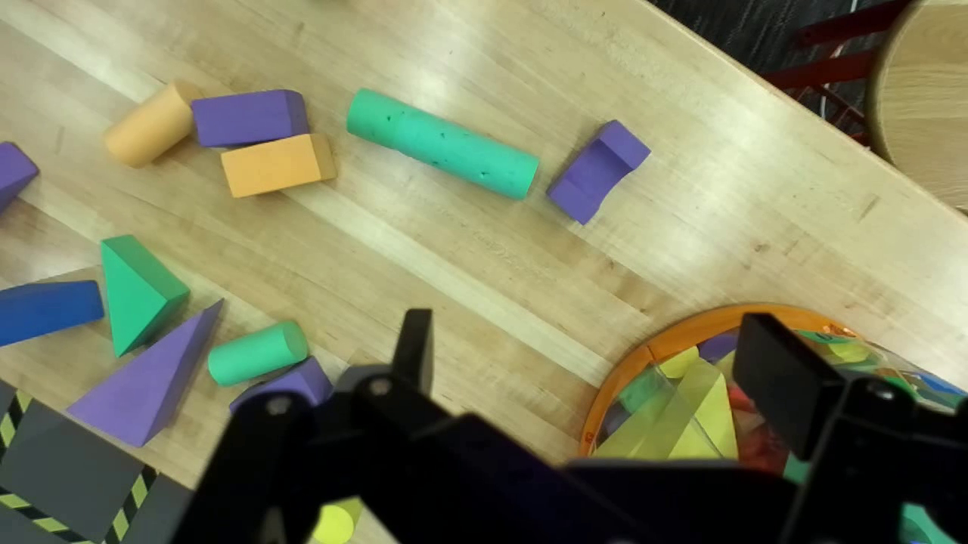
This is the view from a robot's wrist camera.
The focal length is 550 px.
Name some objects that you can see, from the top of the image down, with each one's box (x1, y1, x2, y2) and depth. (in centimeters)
1. round wooden stool: [867, 0, 968, 211]; 79.0 cm
2. orange cylinder block: [104, 80, 203, 168]; 44.5 cm
3. purple rectangular block: [191, 89, 309, 147]; 44.3 cm
4. green cylinder block: [346, 89, 538, 199]; 44.2 cm
5. purple rectangular block: [548, 120, 650, 224]; 43.7 cm
6. orange rectangular block: [221, 134, 337, 197]; 44.8 cm
7. green triangular block: [101, 235, 189, 357]; 46.9 cm
8. blue block: [0, 281, 104, 346]; 46.4 cm
9. purple triangular block: [67, 299, 224, 447]; 48.3 cm
10. green cylinder block: [208, 321, 309, 386]; 46.8 cm

